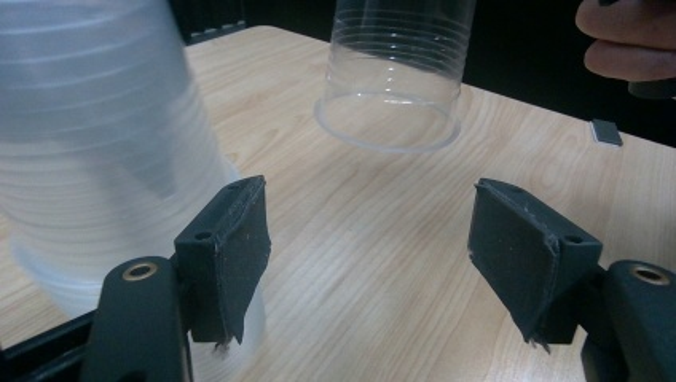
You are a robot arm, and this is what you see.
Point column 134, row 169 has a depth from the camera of 9.1 centimetres.
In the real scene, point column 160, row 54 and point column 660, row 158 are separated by 41.1 centimetres, point to point.
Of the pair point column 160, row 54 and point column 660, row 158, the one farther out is point column 660, row 158.
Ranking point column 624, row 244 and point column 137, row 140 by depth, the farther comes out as point column 624, row 244.
